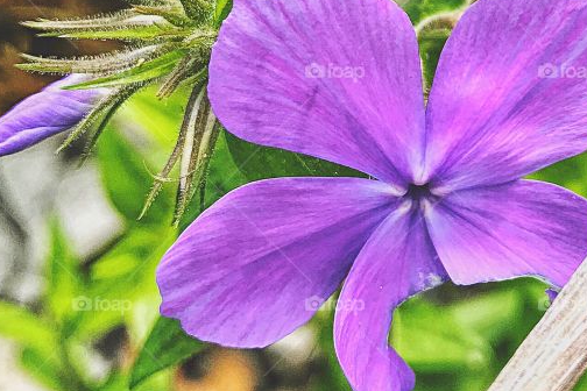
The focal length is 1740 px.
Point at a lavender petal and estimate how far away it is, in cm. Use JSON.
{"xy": [268, 255], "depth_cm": 10.1}
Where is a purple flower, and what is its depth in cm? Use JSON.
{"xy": [408, 162], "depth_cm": 10.7}
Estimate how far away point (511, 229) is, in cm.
10.4
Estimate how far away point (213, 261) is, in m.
0.097
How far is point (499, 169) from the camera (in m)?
0.106
